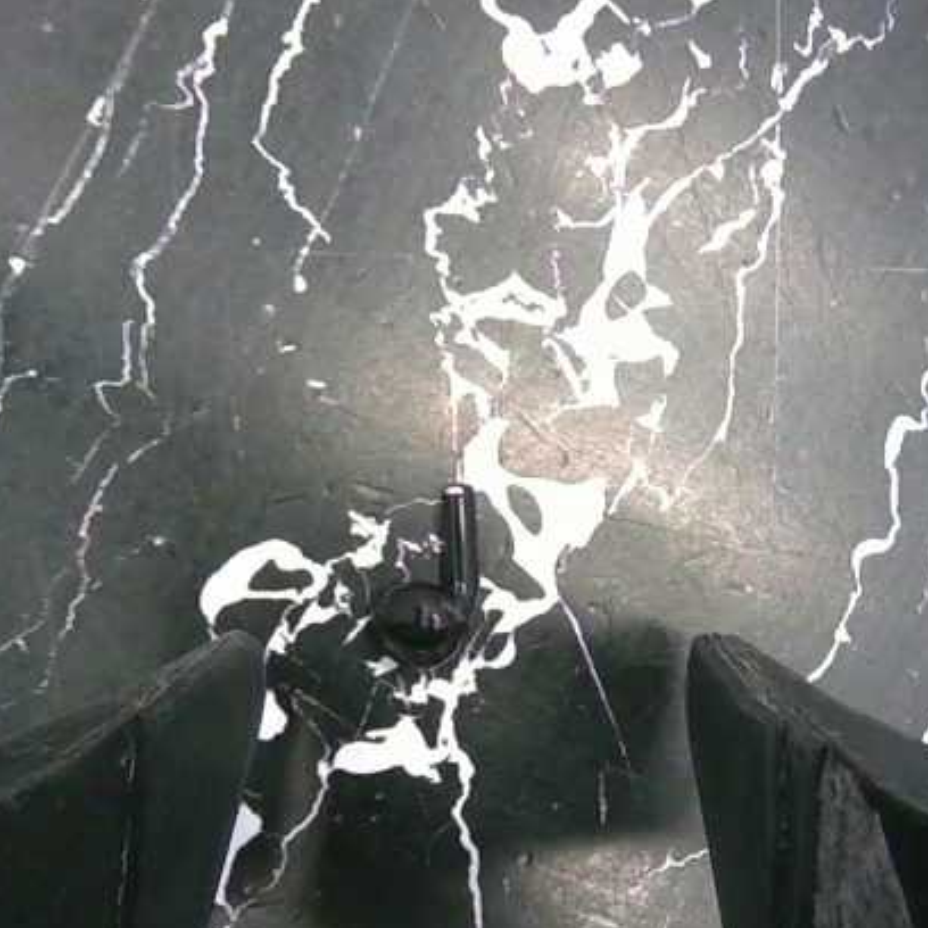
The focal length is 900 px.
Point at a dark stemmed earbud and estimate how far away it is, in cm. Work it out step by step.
Pixel: (421, 619)
Endpoints: (398, 661), (476, 528)
Size in the image = sqrt((476 - 398)^2 + (661 - 528)^2) = 154 px
True size ≈ 2.8 cm
Distance from the camera = focal length * true size / size in the image = 900 * 2.8 / 154 = 16.4 cm
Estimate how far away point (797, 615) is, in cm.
16.8
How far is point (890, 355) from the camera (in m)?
0.169
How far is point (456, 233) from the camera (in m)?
0.160
